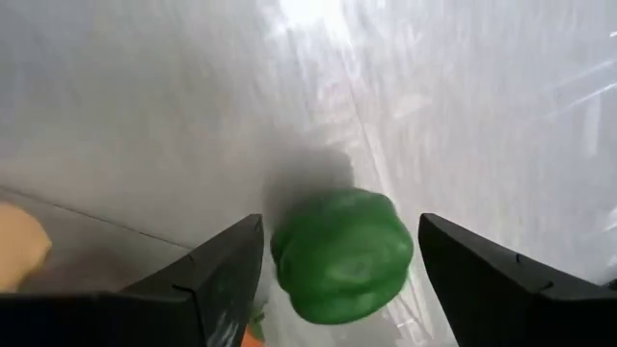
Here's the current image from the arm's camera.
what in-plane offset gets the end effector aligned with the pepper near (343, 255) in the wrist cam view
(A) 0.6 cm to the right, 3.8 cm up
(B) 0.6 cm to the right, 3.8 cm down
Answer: (B) 0.6 cm to the right, 3.8 cm down
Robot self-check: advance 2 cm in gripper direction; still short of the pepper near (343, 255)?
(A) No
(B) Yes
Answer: (B) Yes
